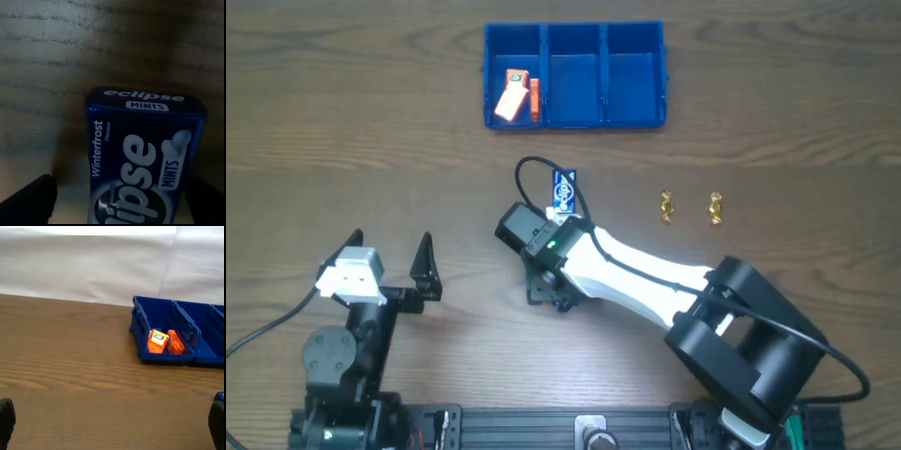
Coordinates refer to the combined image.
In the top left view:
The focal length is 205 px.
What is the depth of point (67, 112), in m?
0.087
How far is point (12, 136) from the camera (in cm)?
9.2
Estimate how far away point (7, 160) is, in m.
0.097
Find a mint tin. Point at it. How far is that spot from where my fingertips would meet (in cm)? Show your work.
Where the fingertips would meet: at (124, 176), depth ≈ 9.9 cm
Mint tin: at (143, 162), depth ≈ 6.6 cm
Forward = object depth - fingertip depth = 6.6 - 9.9 = -3.3 cm
Right of the fingertips ≈ 0.6 cm
Down from the fingertips ≈ -1.5 cm
Total distance = √(forward² + right² + down²) = √((-3.3)² + 0.6² + (-1.5)²) = 3.7 cm
